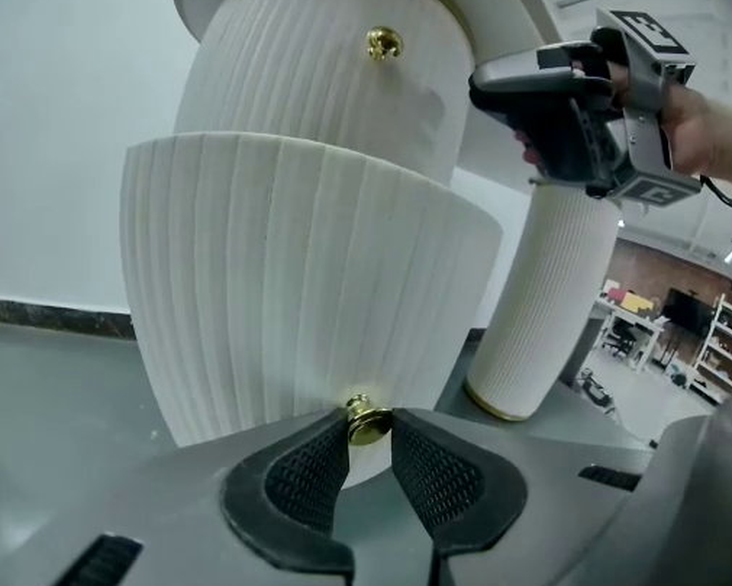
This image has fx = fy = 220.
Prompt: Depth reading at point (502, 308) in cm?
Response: Around 61.6 cm.

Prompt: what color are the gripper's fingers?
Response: the gripper's fingers are black.

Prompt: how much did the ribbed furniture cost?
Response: can't tell from the photo

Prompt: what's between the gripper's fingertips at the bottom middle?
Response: a drawer knob

